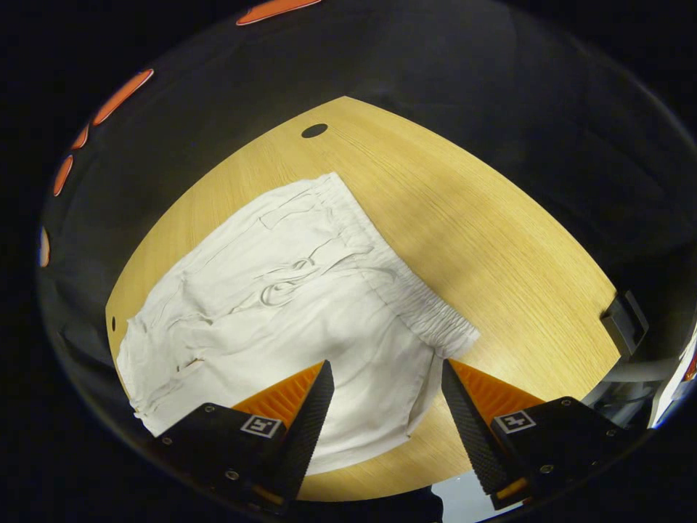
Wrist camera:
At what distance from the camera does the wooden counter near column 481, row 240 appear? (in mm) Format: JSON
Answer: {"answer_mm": 206}
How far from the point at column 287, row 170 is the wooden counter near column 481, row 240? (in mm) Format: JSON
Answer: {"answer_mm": 303}
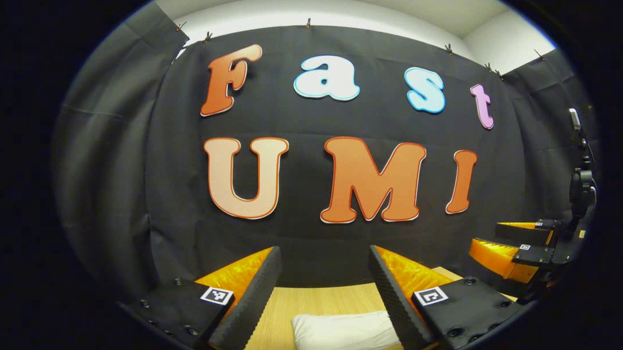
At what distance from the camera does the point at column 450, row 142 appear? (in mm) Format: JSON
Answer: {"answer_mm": 624}
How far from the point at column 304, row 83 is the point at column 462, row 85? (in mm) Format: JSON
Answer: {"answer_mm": 814}
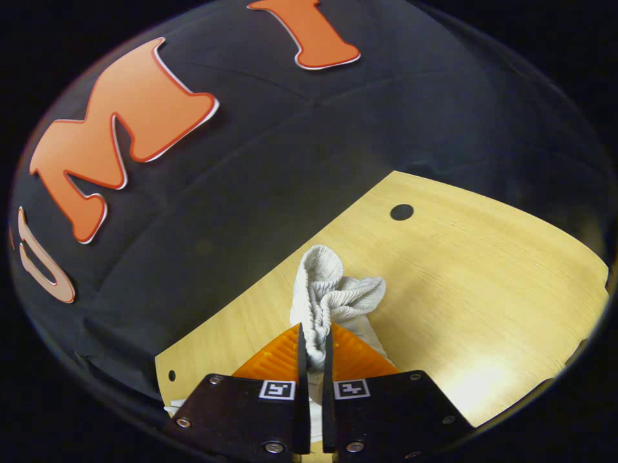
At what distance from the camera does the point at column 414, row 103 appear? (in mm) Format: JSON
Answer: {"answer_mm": 401}
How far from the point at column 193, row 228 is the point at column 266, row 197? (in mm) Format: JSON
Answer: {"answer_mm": 165}
